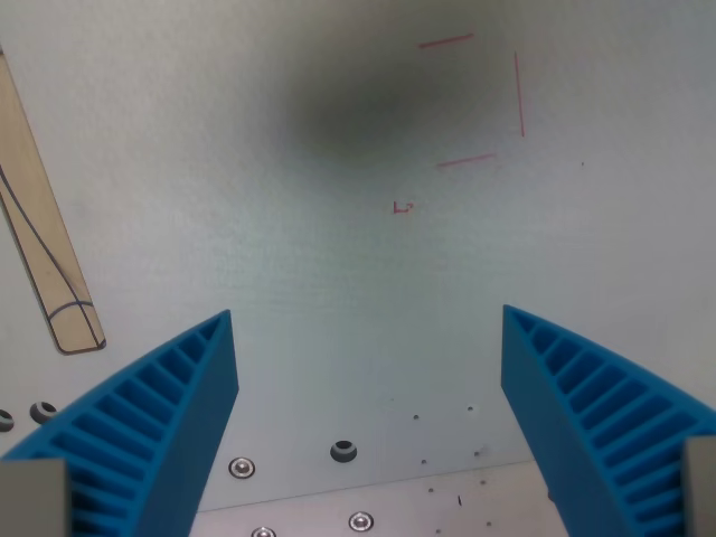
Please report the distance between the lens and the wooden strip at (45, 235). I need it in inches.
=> Depth: 15.7 inches.
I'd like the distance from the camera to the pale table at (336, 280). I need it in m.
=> Looks like 0.415 meters.
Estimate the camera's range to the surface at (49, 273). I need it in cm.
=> I'd estimate 41.0 centimeters.
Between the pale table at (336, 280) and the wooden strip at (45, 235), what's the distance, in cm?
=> That's roughly 17.2 centimeters.
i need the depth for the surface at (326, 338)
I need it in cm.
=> I'd say 43.2 centimeters.
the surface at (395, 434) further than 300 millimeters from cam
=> Yes
